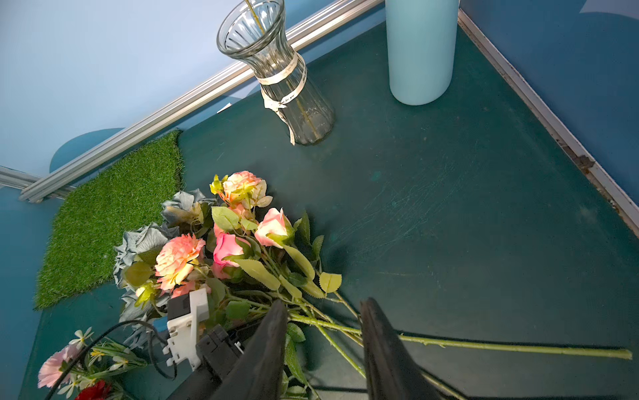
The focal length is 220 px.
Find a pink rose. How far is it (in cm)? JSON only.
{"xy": [276, 225], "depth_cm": 36.8}
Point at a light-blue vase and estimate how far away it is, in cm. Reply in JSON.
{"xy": [420, 21], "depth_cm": 27.0}
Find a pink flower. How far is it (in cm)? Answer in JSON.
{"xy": [183, 249], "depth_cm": 33.0}
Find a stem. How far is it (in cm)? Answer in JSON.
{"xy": [584, 352], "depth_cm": 23.2}
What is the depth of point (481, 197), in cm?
31.5
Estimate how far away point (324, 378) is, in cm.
30.5
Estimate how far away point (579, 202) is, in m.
0.276
